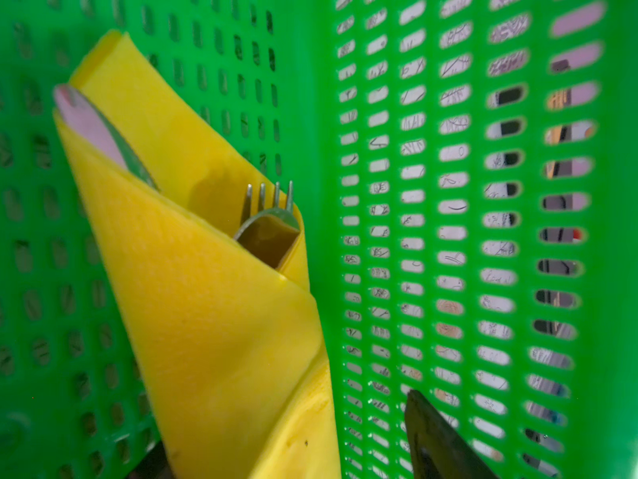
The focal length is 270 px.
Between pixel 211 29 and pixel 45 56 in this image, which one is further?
pixel 211 29

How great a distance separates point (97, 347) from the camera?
0.240ft

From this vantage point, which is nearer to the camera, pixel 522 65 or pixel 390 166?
pixel 522 65

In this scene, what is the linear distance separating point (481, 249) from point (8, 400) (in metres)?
0.132

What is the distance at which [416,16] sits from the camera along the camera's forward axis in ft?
0.282

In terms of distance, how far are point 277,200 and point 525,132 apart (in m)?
0.077

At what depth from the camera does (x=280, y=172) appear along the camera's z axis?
0.108 m

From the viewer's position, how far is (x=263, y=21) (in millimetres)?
102

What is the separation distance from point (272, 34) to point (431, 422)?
0.134 m

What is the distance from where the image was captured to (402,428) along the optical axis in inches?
4.15

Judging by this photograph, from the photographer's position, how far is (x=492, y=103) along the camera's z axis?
0.254 ft

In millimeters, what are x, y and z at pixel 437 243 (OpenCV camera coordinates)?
(38, 2, 88)

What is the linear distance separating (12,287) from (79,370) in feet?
0.084

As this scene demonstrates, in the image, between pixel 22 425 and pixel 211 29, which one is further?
pixel 211 29

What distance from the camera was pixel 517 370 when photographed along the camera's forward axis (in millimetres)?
77

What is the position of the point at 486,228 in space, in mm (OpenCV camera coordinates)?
(49, -3, 80)

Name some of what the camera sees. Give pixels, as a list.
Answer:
- paper napkin [211,310]
- green basket [624,208]

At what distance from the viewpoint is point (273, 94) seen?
0.349 ft
